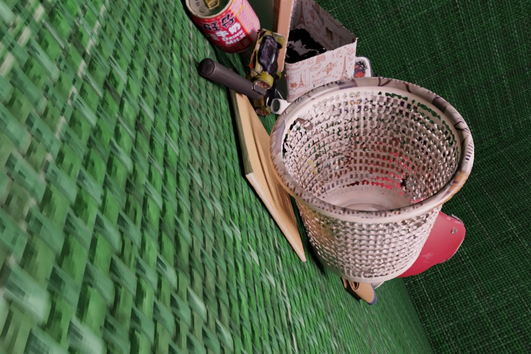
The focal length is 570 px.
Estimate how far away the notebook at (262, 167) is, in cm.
67.7
